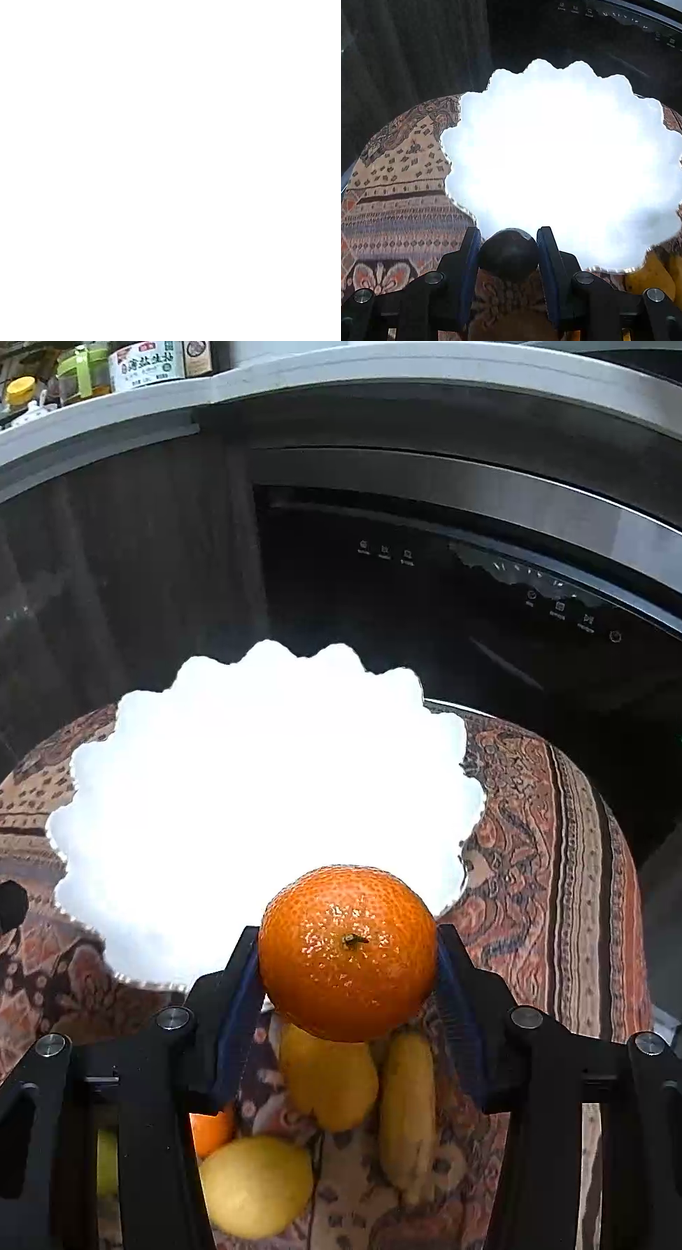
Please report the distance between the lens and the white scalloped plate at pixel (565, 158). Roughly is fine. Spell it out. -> two hundred ninety-nine millimetres
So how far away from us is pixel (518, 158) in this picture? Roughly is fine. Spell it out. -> two hundred ninety-eight millimetres
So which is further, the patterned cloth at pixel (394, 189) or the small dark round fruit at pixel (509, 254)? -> the patterned cloth
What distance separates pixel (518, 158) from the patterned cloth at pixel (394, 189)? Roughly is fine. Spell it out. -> one hundred sixty-six millimetres
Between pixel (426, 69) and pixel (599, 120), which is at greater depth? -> pixel (426, 69)
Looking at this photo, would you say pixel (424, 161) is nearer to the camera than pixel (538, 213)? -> no
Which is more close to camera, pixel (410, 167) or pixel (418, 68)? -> pixel (410, 167)
